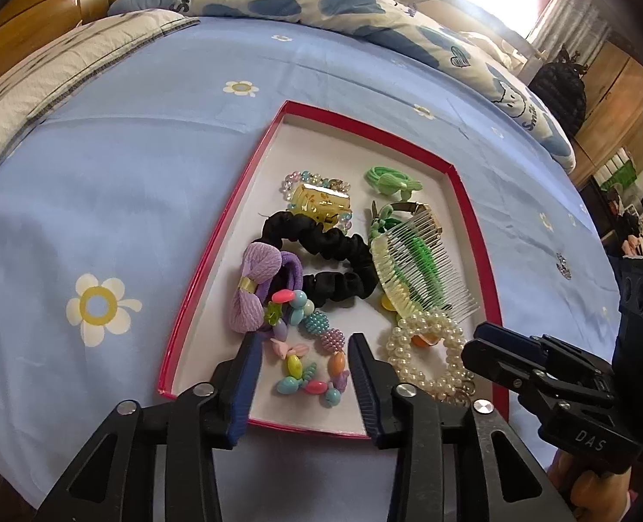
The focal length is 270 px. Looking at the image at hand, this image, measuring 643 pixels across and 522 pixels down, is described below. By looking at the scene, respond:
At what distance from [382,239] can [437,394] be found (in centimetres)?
10.7

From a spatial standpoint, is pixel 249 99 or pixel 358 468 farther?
pixel 249 99

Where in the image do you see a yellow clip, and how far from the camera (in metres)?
[321, 200], 0.174 metres

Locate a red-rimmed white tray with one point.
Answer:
(213, 264)

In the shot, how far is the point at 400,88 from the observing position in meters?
0.437

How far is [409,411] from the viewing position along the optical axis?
0.067 metres

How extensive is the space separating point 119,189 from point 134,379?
0.147 metres

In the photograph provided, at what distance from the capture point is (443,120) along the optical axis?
42.1cm

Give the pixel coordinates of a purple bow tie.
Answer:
(252, 290)

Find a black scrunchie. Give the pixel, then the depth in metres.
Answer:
(329, 256), 0.167 metres

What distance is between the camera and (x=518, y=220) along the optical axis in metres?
0.336

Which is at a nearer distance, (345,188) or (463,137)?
(345,188)

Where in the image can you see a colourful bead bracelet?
[310,370]

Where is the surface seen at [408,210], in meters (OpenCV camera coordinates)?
(0.080, -0.047, 0.233)

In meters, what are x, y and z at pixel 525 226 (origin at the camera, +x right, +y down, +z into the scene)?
(0.333, -0.059, 0.339)

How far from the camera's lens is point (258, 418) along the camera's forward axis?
11.7 cm

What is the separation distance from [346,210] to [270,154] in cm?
10.1

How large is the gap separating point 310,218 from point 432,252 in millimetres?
96

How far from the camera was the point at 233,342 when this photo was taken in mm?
134

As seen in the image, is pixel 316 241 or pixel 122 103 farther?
pixel 122 103

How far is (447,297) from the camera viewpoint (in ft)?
0.579

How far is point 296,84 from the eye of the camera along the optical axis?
320 millimetres
